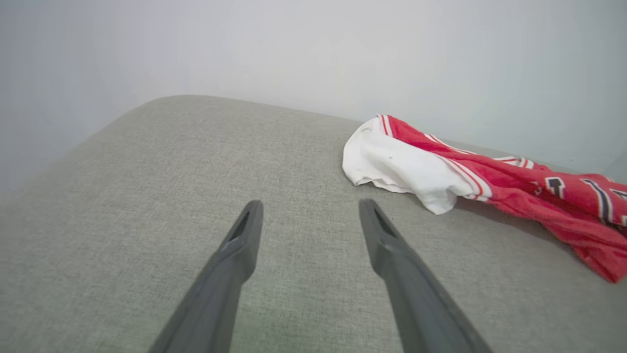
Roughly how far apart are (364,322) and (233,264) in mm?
123

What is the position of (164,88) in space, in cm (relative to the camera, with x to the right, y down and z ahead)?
(-32.2, -17.7, 52.4)

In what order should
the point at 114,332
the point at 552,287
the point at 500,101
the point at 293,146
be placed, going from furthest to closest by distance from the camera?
1. the point at 500,101
2. the point at 293,146
3. the point at 552,287
4. the point at 114,332

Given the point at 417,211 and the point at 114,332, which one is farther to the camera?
the point at 417,211

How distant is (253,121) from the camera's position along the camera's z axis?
1.092 feet

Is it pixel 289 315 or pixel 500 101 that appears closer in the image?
pixel 289 315

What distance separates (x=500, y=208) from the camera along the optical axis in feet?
0.722

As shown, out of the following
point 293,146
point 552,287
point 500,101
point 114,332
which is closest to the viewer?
point 114,332

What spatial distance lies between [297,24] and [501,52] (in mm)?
362

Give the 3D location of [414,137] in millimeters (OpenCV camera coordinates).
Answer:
(125, -40, 295)

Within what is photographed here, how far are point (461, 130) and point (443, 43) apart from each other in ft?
0.611

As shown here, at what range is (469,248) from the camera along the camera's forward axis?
20.6 centimetres

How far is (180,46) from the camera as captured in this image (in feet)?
1.527

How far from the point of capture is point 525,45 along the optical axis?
1.311 feet

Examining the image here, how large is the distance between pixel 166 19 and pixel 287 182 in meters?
0.427

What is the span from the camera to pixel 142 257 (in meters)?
0.171

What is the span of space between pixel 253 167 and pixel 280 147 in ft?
0.163

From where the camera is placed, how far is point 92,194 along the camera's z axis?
0.691ft

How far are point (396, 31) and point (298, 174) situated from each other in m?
0.329

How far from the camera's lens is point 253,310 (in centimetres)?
15.4

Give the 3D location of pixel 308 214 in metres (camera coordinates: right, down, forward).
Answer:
(-0.003, 0.039, 0.215)

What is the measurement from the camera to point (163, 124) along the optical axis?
0.307m

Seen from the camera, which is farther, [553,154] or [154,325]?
[553,154]
